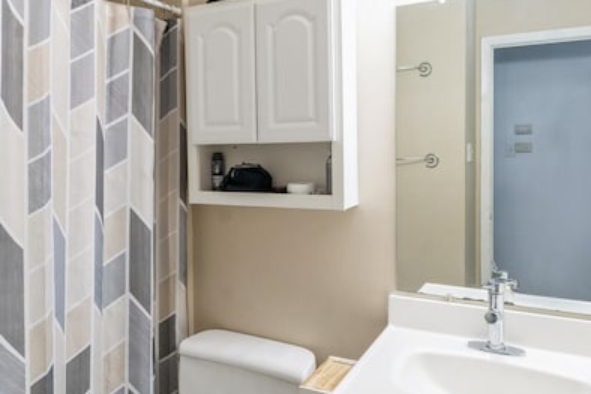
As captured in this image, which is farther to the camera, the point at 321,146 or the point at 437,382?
the point at 321,146

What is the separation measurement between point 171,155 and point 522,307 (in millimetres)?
1255

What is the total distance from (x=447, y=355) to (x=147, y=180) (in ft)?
3.54

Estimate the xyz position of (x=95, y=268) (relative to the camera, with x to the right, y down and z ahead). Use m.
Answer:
(-0.66, 0.24, 1.55)

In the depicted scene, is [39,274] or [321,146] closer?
[39,274]

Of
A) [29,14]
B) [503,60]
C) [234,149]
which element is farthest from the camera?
[234,149]

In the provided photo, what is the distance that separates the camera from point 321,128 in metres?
1.49

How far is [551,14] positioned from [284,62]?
0.76m

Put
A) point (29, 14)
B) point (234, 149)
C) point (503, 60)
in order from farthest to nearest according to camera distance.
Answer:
point (234, 149) > point (503, 60) > point (29, 14)

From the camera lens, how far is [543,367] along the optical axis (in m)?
1.36

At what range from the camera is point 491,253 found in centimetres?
154

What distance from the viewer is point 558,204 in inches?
57.4

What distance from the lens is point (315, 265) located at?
5.73 feet

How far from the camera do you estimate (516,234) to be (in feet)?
4.95

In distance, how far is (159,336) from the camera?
1.88 m

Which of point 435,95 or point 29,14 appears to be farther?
point 435,95

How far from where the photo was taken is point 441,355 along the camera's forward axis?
1424 millimetres

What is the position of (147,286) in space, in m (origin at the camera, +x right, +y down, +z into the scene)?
(-0.53, 0.32, 1.70)

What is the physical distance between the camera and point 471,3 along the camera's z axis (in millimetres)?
1465

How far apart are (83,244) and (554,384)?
4.40 ft

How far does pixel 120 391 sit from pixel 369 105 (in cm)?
130

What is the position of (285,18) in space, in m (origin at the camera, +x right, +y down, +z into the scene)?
(-0.03, -0.57, 1.49)

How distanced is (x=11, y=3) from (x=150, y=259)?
0.94 meters
